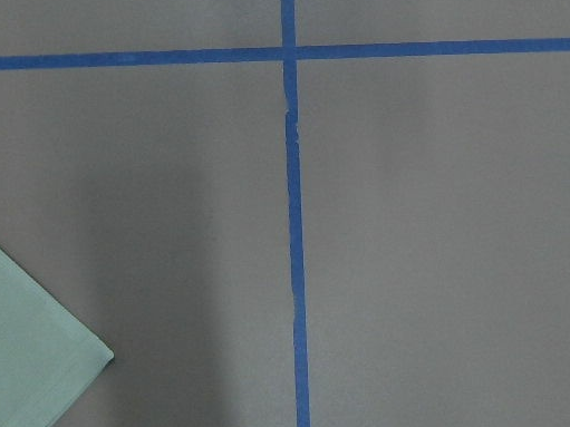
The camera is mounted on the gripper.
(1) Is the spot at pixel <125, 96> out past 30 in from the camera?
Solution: No.
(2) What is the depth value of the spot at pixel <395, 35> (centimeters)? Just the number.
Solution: 38.8
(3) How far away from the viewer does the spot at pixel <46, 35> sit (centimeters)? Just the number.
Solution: 39.4
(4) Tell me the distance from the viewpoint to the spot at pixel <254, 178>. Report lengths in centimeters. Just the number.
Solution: 39.3
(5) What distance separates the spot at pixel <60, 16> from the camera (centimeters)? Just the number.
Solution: 39.3
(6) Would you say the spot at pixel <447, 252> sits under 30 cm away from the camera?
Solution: No.
